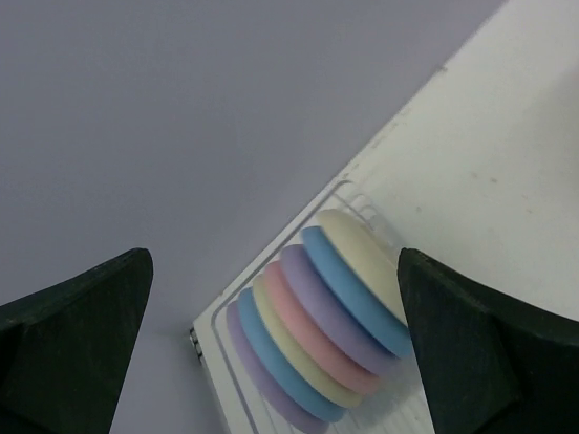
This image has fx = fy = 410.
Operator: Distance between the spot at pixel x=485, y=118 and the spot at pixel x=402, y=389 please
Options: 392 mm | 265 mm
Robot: 392 mm
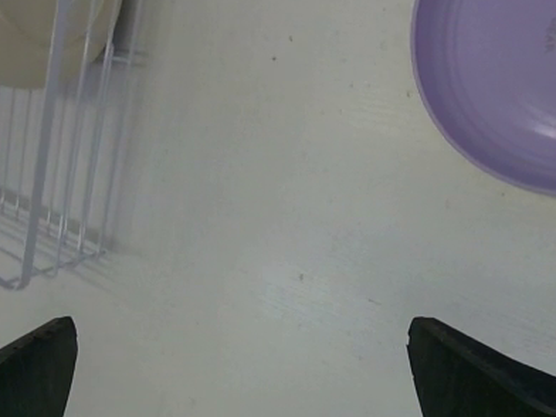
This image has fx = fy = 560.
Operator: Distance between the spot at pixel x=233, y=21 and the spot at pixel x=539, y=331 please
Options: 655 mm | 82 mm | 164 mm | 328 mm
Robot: 328 mm
